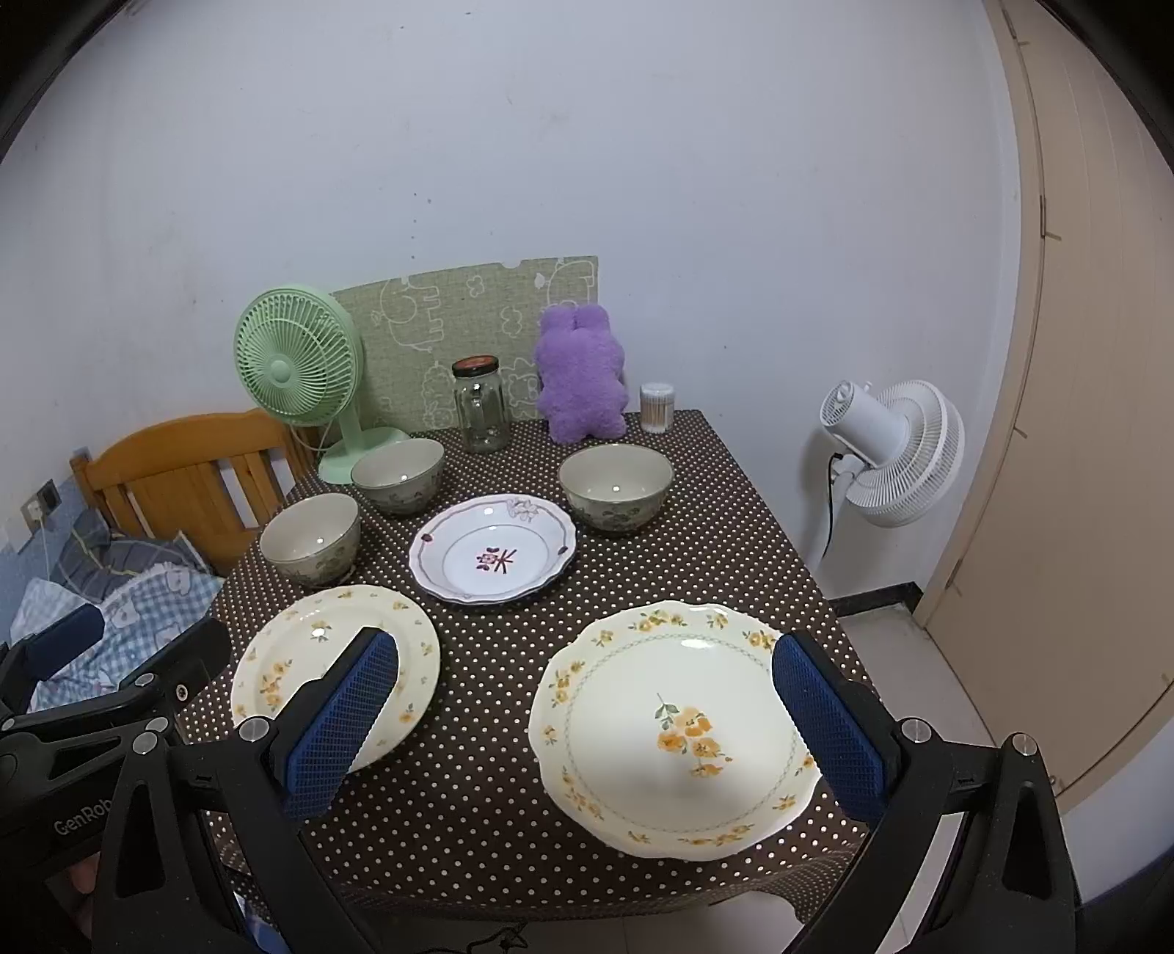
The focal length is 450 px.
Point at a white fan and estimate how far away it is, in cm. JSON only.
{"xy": [892, 456], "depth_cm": 64.1}
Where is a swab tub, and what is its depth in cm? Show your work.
Location: (657, 408)
Endpoints: (657, 383), (657, 434)
Size in the image = 434 - 383 = 51 px
Actual size ~ 8.0 cm
Distance = focal length * actual size / size in the image = 450 * 8.0 / 51 = 70.6 cm
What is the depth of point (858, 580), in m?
1.14
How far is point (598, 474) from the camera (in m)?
0.52
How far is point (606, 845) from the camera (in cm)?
22.6
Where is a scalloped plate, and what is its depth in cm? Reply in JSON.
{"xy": [679, 731], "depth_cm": 29.1}
